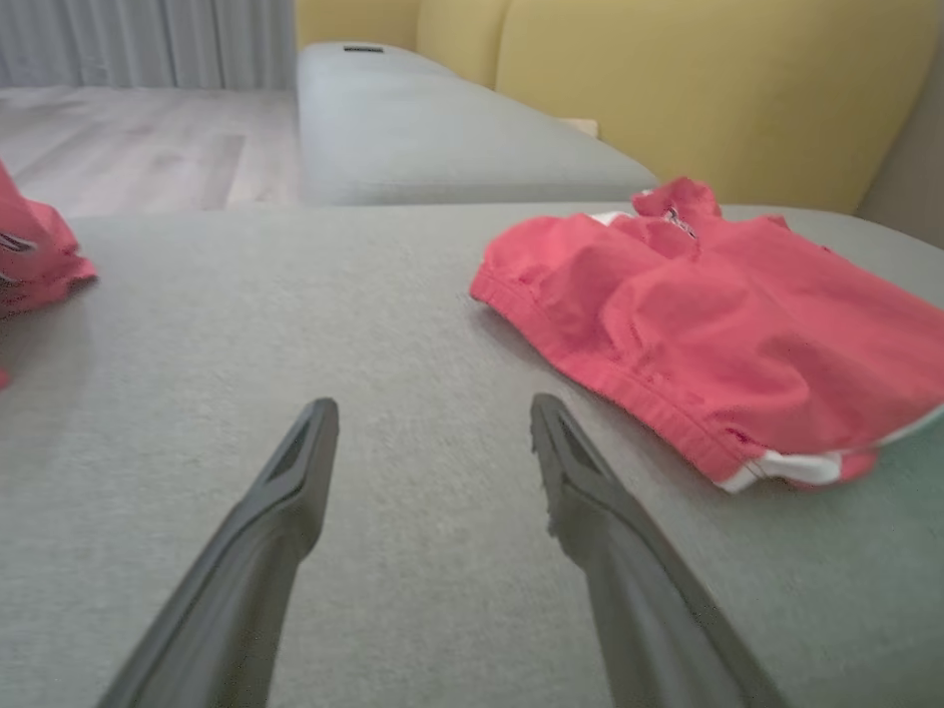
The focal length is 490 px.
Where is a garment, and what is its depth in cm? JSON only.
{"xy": [721, 318], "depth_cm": 24.2}
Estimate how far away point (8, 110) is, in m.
2.449
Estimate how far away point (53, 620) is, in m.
0.162
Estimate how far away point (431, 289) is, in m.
0.331
